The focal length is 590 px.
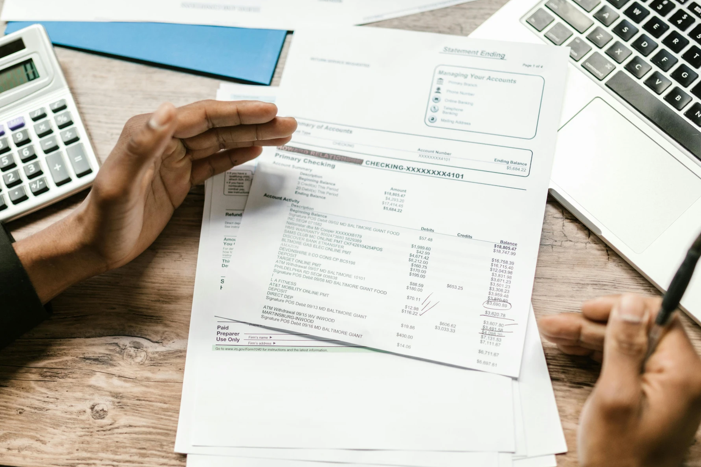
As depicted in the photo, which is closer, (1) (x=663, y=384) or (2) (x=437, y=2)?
(1) (x=663, y=384)

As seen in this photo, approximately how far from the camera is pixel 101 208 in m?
0.56

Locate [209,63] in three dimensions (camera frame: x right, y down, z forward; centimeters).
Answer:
(-17, -21, 71)

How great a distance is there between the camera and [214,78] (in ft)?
2.33

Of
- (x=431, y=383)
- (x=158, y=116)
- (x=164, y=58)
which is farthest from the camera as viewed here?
(x=164, y=58)

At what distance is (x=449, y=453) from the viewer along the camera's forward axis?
0.56 m

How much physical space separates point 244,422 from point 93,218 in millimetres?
255

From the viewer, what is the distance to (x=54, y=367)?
605 millimetres

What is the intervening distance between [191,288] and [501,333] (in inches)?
13.0

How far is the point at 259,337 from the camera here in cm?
60

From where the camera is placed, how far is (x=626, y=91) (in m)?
0.65

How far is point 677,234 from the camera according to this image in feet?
1.99

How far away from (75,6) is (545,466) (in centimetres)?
77

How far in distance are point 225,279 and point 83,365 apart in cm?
17

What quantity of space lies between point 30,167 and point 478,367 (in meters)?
0.54

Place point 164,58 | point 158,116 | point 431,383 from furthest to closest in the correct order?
point 164,58
point 431,383
point 158,116

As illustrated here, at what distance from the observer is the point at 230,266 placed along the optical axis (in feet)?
2.06

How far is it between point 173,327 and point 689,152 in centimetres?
57

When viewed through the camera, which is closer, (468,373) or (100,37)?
(468,373)

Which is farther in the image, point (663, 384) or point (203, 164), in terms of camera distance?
point (203, 164)

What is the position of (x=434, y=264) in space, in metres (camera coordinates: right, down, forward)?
(0.09, 0.03, 0.61)

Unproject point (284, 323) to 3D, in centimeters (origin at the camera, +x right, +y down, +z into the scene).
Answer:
(-7, 9, 60)

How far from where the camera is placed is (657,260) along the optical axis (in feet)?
1.99
